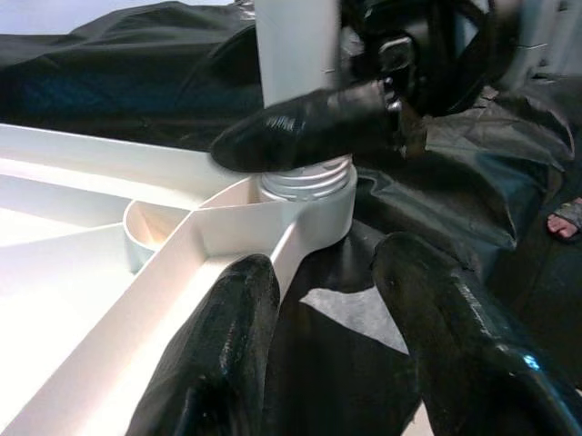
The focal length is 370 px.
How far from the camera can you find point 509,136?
28.7cm

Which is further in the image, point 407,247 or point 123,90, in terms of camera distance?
point 123,90

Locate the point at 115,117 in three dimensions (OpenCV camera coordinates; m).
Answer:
(-0.162, -0.091, 0.334)

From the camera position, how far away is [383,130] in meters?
0.147

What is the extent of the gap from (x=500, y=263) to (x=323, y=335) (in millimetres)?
114

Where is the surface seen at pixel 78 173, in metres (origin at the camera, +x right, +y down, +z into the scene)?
(-0.149, -0.031, 0.253)

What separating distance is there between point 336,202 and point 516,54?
0.322ft

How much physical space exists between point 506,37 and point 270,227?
0.418ft

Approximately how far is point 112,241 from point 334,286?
0.391ft

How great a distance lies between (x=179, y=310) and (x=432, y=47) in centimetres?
15.4

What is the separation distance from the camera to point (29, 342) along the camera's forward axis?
0.561 feet

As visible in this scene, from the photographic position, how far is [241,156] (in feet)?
0.536

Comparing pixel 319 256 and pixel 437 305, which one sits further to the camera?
pixel 319 256

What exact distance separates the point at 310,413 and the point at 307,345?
0.029 meters

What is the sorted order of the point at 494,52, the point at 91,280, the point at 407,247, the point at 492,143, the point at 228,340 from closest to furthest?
the point at 228,340 → the point at 407,247 → the point at 494,52 → the point at 91,280 → the point at 492,143

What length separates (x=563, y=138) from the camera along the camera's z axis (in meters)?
0.294

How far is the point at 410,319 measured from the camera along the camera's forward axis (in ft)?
0.272

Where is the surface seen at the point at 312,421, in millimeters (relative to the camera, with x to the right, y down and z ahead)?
(7, 79, 143)

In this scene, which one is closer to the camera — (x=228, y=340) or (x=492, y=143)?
(x=228, y=340)

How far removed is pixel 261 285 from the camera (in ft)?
0.266

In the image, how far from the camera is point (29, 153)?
0.263 meters

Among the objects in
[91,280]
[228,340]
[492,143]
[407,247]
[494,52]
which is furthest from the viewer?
[492,143]

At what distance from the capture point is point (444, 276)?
7.2 cm
